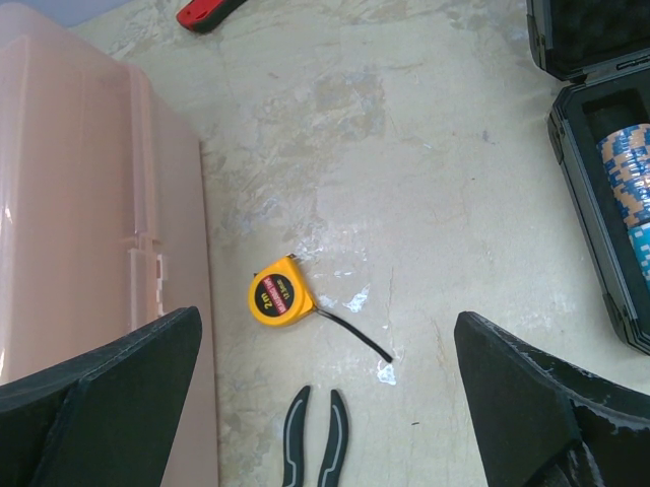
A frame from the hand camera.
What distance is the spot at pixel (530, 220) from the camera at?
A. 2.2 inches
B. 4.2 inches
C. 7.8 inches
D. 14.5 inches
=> D
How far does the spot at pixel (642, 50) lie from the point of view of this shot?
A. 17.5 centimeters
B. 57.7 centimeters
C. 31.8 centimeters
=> C
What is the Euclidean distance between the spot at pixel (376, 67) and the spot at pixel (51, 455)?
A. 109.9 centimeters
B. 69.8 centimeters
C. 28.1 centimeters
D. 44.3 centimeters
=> D
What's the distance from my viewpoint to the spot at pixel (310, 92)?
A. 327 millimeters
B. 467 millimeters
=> B
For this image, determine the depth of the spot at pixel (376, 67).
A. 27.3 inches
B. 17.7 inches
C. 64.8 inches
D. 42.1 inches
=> B
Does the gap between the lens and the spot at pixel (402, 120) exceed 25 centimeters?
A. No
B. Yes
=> B
